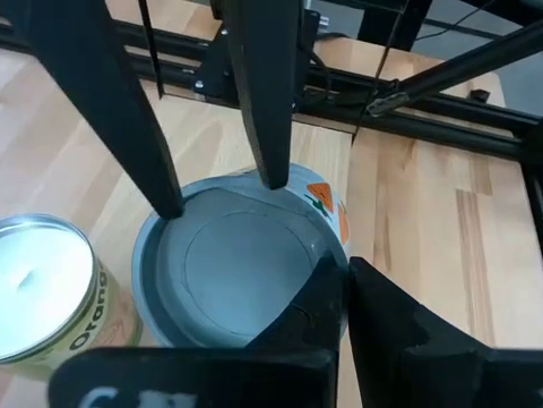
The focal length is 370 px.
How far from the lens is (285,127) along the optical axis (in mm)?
77

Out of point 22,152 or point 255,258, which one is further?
point 22,152

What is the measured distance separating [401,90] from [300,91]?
0.115 metres

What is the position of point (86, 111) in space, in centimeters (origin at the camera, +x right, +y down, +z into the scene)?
(-3.3, -1.6, 6.8)

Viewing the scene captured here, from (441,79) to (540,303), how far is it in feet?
0.813

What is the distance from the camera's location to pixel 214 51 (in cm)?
45.4

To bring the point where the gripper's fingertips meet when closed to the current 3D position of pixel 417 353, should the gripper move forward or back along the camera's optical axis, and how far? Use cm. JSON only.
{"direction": "back", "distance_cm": 5.4}

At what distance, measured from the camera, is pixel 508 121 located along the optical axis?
450 millimetres

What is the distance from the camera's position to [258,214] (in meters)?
0.115

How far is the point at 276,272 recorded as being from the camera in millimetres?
118

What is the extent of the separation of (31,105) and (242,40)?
0.440 meters

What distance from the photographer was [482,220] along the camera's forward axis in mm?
386

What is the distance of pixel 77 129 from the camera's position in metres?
0.407

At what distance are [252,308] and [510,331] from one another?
316 millimetres

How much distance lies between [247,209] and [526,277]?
1.208 feet

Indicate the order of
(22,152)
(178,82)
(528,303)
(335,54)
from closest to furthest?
(528,303) < (22,152) < (178,82) < (335,54)

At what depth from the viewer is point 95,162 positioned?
0.386 meters

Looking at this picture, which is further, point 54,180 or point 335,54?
point 335,54

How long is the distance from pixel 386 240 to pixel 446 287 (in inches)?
2.84

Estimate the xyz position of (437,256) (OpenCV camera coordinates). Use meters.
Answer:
(0.169, 0.054, 0.357)

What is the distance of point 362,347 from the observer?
0.080 meters

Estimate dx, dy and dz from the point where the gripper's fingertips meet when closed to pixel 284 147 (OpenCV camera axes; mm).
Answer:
(-18, -32, -29)

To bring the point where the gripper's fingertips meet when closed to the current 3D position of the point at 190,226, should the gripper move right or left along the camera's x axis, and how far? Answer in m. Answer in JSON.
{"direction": "left", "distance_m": 0.046}

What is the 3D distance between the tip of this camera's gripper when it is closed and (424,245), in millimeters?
290

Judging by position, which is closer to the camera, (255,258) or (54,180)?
(255,258)

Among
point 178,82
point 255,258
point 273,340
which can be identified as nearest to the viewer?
point 273,340

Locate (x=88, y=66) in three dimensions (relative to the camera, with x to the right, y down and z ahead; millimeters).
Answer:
(-31, -23, 66)
